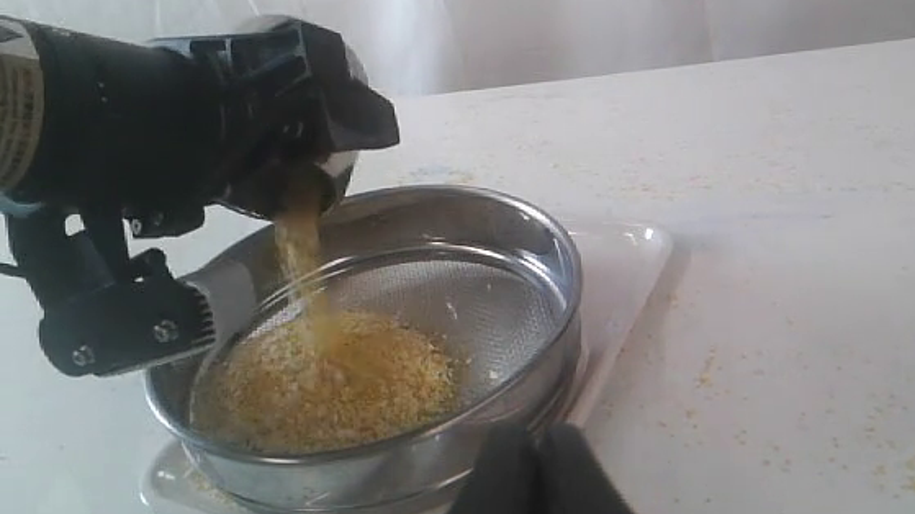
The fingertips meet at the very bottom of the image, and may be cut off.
Looking through the camera, the sieve seen at 475,269 is about 0.468 m away.
The distance separating the white tray seen at 624,256 from the fingertips is 0.352 m.
Compared with the fingertips, the sieve seen at 475,269 sits off to the side by 0.025 m left.
